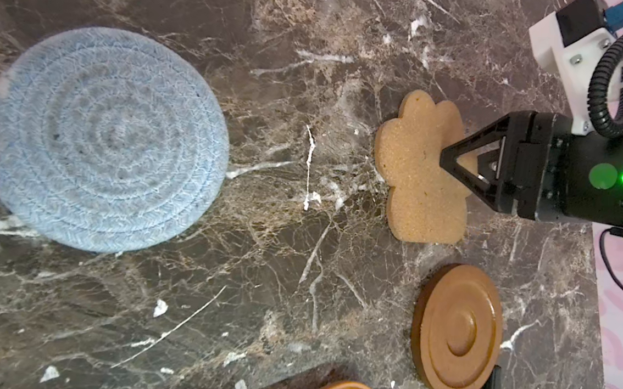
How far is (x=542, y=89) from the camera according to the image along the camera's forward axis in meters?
0.404

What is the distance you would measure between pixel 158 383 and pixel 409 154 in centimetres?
22.3

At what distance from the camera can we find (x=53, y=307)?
0.644ft

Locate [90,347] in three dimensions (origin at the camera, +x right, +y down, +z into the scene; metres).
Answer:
(-0.109, 0.073, 0.201)

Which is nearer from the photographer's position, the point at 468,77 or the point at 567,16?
the point at 567,16

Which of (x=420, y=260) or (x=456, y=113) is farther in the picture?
(x=456, y=113)

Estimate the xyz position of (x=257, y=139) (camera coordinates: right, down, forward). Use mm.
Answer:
(-33, -32, 246)

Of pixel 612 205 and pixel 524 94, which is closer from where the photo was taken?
pixel 612 205

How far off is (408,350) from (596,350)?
340 millimetres

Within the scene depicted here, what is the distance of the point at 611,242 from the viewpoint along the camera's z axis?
487 millimetres

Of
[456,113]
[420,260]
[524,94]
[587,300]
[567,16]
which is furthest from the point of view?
[587,300]

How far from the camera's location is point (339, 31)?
27.9cm

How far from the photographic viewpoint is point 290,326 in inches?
9.74

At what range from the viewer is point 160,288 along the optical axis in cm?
21.7

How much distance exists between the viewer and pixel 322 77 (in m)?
0.270

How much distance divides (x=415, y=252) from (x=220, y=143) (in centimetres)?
17.3

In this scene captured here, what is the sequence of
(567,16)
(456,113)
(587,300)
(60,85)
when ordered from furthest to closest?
1. (587,300)
2. (456,113)
3. (567,16)
4. (60,85)

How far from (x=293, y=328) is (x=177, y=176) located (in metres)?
0.115

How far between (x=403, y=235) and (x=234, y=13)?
0.189m

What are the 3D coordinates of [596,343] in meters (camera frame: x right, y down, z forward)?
(0.380, 0.186, 0.437)

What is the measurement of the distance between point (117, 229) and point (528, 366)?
402mm

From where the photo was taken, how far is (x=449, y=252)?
0.321 meters

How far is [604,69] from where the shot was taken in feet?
0.634
